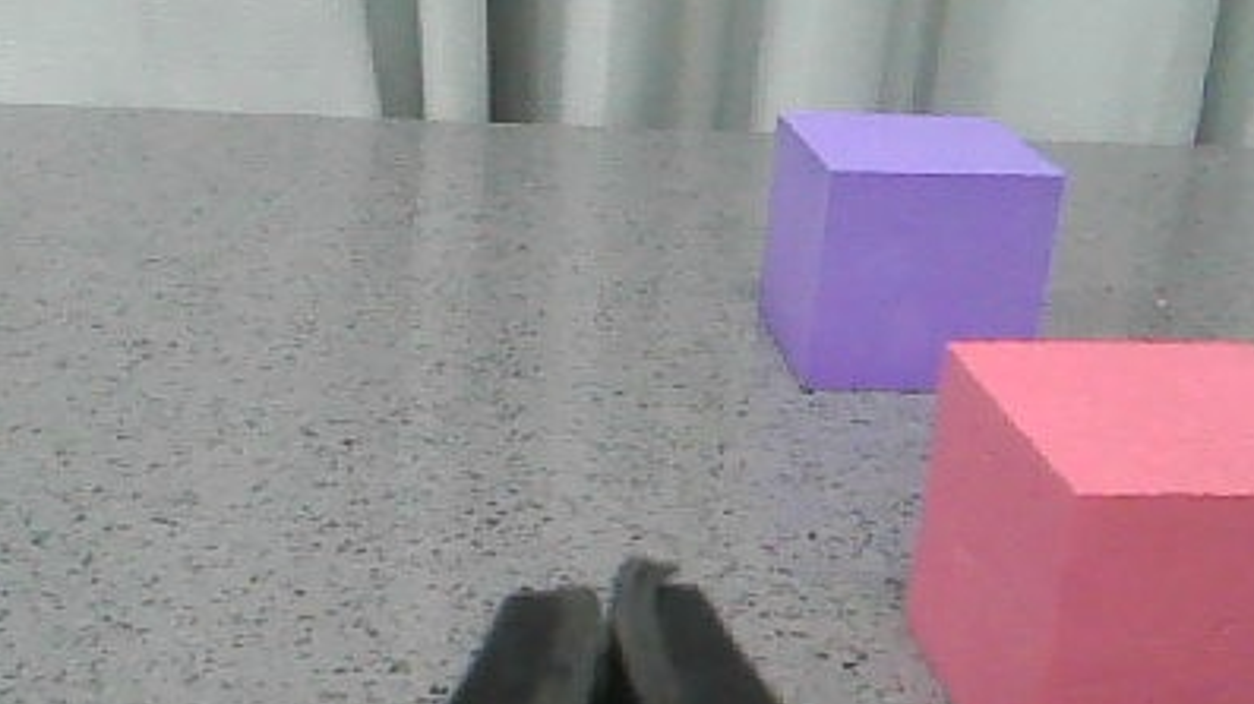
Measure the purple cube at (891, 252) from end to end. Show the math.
Real size ≈ 7.8 cm
Edge pixels: (767, 246), (1051, 260)
Size in pixels = √((1051 − 767)² + (260 − 246)²) = 284 px
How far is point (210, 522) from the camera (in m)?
0.322
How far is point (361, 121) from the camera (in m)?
0.633
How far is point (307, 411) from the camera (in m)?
0.375
